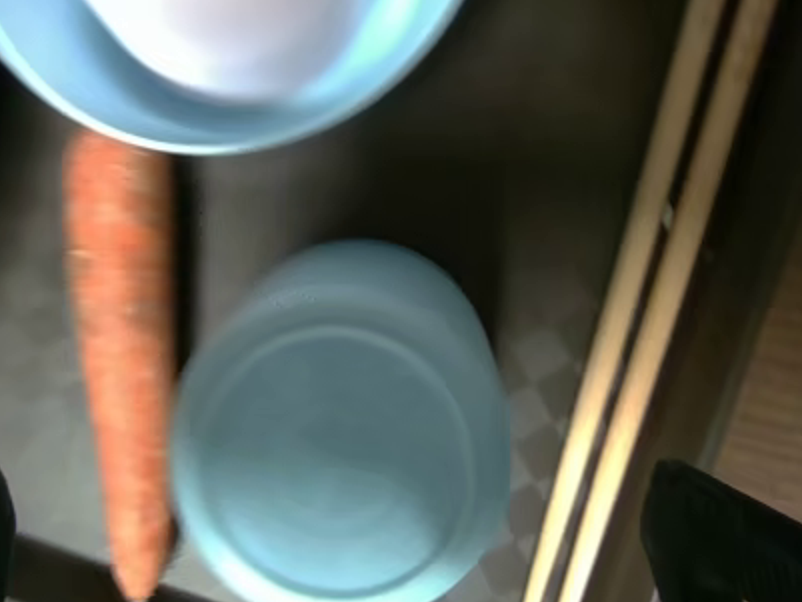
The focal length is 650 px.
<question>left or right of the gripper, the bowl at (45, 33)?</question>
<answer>left</answer>
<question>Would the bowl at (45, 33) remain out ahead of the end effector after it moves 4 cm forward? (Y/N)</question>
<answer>Y</answer>
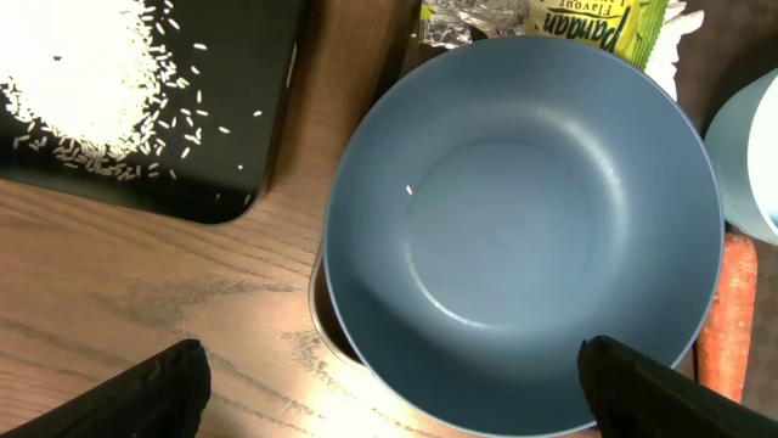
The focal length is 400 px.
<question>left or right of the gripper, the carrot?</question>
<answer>right</answer>
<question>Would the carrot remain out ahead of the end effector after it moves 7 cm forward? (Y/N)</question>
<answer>Y</answer>
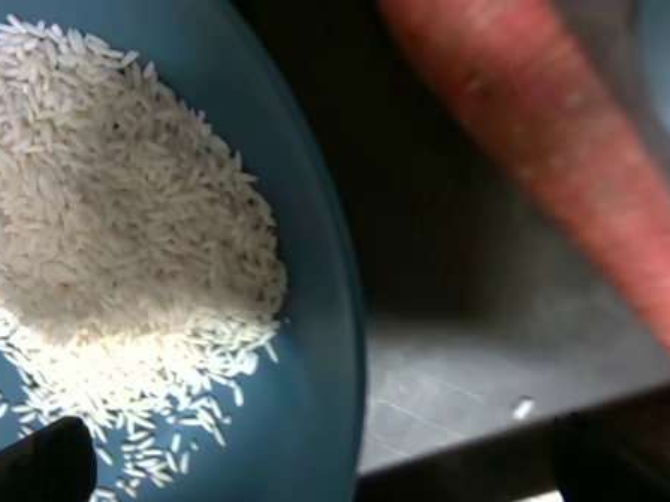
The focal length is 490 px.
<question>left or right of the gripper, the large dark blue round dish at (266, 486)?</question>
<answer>left</answer>
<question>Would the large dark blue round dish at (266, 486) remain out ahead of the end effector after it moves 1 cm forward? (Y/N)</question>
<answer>Y</answer>
